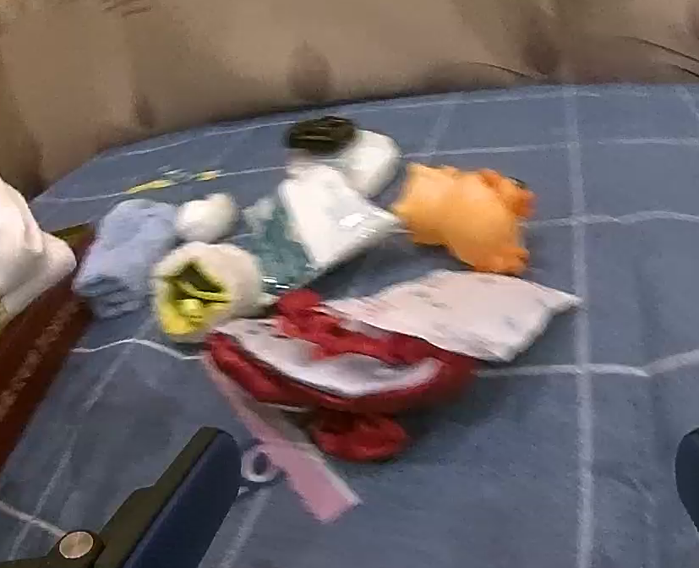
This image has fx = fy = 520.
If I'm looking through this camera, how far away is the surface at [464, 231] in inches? 10.5 inches
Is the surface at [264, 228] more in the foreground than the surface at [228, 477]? no
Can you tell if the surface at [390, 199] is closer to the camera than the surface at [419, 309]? no
